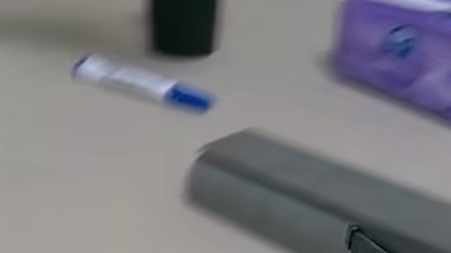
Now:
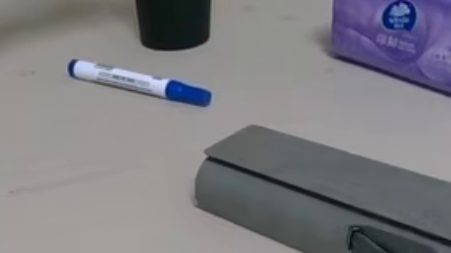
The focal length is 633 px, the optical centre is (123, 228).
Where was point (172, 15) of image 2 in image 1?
[183, 23]
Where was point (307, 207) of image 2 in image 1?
[295, 209]
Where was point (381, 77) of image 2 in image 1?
[378, 100]
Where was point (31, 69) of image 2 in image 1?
[38, 67]
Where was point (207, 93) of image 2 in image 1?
[208, 103]
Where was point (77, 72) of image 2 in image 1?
[81, 75]
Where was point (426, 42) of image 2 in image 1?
[422, 69]
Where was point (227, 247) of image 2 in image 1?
[215, 244]
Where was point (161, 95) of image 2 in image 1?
[161, 101]
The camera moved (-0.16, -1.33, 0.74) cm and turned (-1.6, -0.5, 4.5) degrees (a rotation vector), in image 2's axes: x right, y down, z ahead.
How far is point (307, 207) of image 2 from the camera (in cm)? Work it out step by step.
Match in image 1: (295, 209)
Lens distortion: small
Without the rotation = (295, 209) rotated by (1.6, 0.5, -4.5) degrees = (298, 178)
Parallax in y = 178 - 207 = -29 px
Pixels from centre = 178 - 228 = -50 px
Depth = (focal length * move down - pixels from centre * move ahead) / parallax = (633 * (-1.33) - (-50) * 0.74) / (-29) = (-841.89 - (-37)) / (-29) = -804.89 / (-29) = 27.8 cm
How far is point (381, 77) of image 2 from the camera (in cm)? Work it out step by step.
Match in image 1: (378, 100)
Lens distortion: small
Without the rotation = (378, 100) rotated by (1.6, 0.5, -4.5) degrees = (374, 61)
Parallax in y = 61 - 77 = -16 px
Pixels from centre = 61 - 228 = -167 px
Depth = (focal length * move down - pixels from centre * move ahead) / parallax = (633 * (-1.33) - (-167) * 0.74) / (-16) = (-841.89 - (-123.58)) / (-16) = -718.31 / (-16) = 44.9 cm
